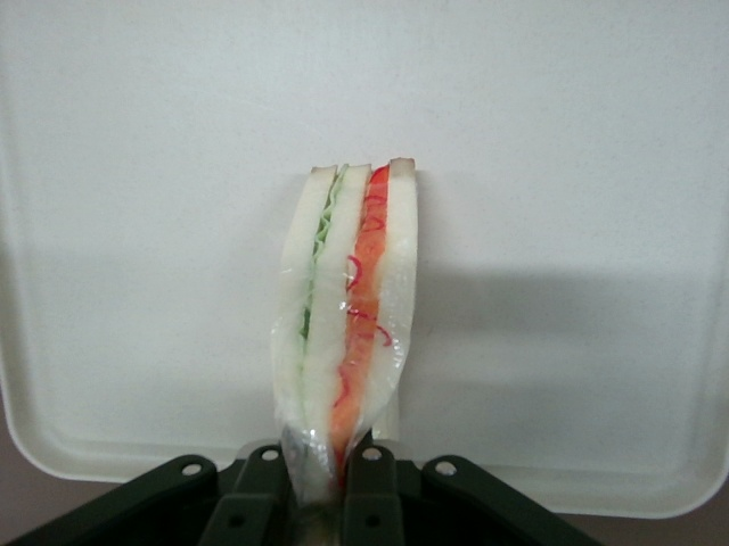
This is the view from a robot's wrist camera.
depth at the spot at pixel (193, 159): 217 millimetres
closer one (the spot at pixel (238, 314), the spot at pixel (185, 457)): the spot at pixel (185, 457)
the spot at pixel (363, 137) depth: 209 millimetres
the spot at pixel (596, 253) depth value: 211 millimetres
